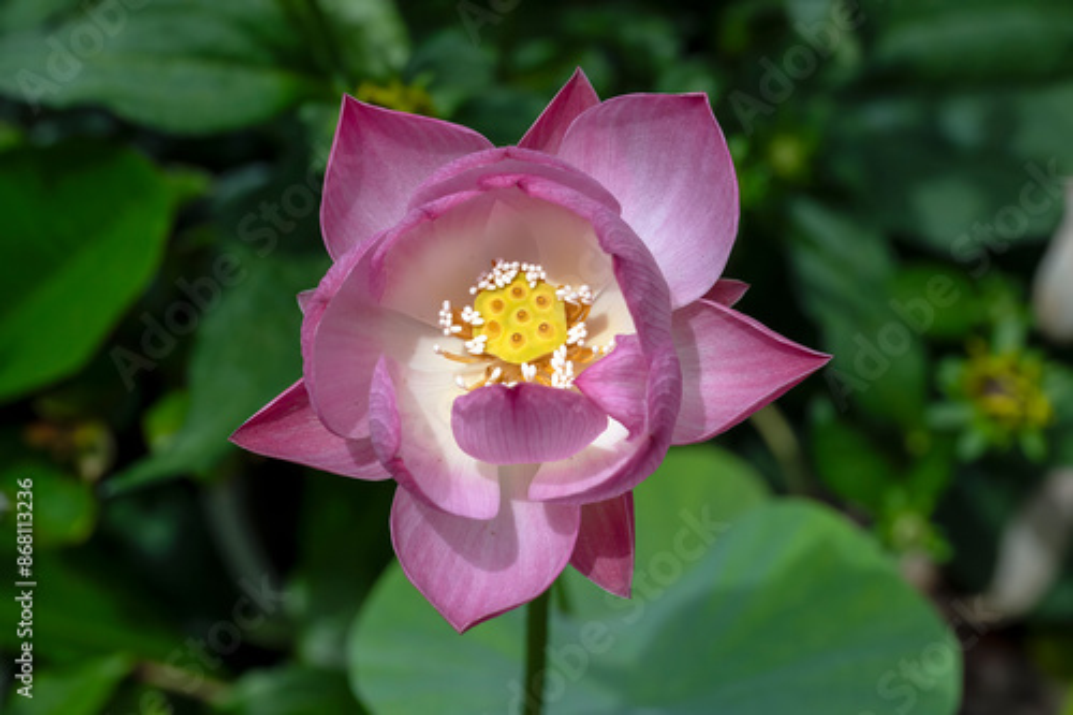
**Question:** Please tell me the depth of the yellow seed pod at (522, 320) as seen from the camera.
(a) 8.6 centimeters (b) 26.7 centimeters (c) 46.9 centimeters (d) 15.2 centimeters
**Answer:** c

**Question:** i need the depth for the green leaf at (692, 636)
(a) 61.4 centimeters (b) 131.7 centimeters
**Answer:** a

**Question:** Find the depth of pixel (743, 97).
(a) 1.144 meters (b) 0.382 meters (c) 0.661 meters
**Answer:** c

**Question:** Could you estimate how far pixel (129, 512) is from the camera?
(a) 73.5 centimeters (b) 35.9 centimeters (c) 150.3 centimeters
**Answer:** a

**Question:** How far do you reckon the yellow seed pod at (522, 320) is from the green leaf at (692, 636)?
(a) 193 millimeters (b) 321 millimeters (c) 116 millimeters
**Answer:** a

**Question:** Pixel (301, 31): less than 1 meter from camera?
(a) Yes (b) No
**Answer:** a

